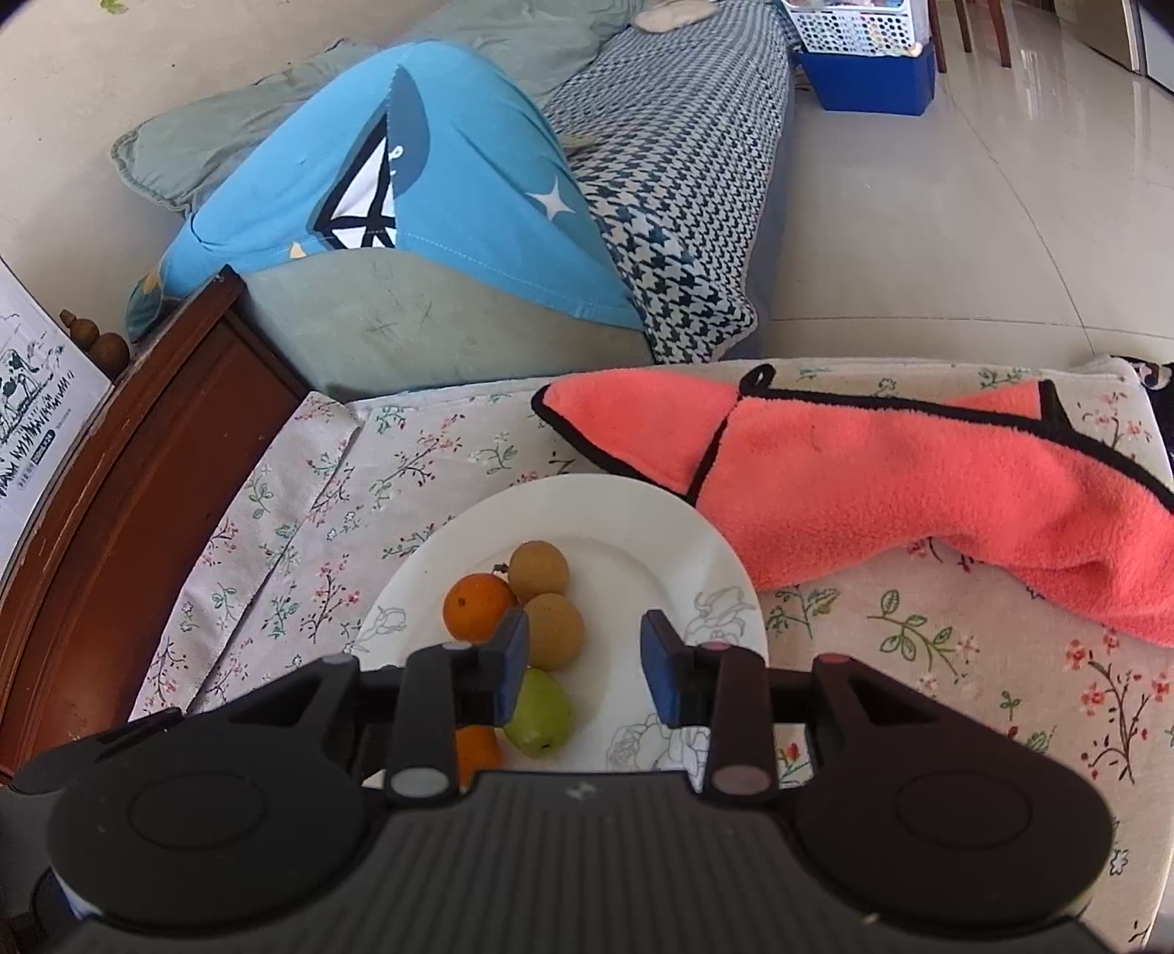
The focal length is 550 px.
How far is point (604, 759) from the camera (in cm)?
18.4
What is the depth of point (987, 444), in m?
0.142
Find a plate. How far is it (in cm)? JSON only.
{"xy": [637, 548], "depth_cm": 22.8}
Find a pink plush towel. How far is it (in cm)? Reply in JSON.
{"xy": [813, 485], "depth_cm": 18.7}
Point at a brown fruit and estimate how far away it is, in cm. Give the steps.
Position in the image: (556, 624)
Endpoints: (551, 593), (558, 668)
Span in pixels = √((558 - 551)² + (668 - 593)²) = 75 px
Real span ≈ 3.0 cm
Depth = focal length · real span / span in pixels = 550 · 3.0 / 75 = 22.0 cm
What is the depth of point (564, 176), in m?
0.277
